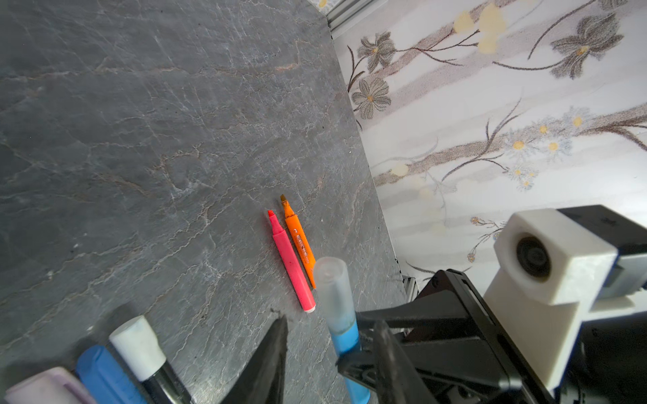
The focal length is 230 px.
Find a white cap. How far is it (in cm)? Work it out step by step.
Location: (133, 338)
Opposite edges: (123, 324), (157, 371)
Span in the image = √((157 - 123)² + (371 - 324)²) = 58 px
Actual span ≈ 3.2 cm
Distance = focal length × actual span / span in the image = 230 × 3.2 / 58 = 12.7 cm
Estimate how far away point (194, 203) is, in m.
0.186
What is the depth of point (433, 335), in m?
0.134
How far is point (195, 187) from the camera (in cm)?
18.9
